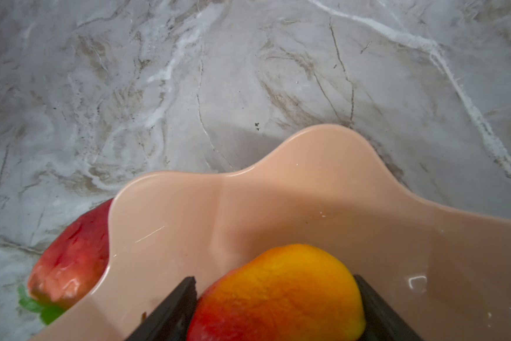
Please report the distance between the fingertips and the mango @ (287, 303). The fingertips are 25 mm from the mango @ (287, 303).
